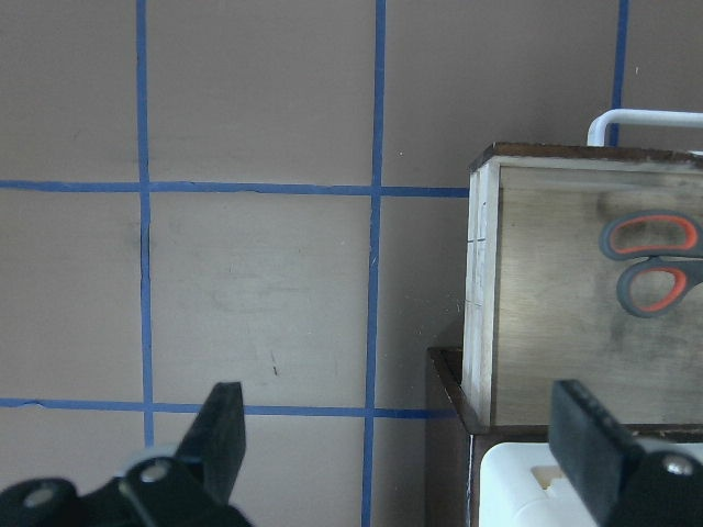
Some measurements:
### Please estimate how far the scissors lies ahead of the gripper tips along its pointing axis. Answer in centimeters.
26.0 centimetres.

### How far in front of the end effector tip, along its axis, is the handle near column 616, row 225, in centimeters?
Estimated 26.7 centimetres.

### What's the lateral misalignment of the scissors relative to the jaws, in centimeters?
24.6 centimetres to the right to line up with the scissors.

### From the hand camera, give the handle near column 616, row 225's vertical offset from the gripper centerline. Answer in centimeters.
Go 1.4 centimetres up.

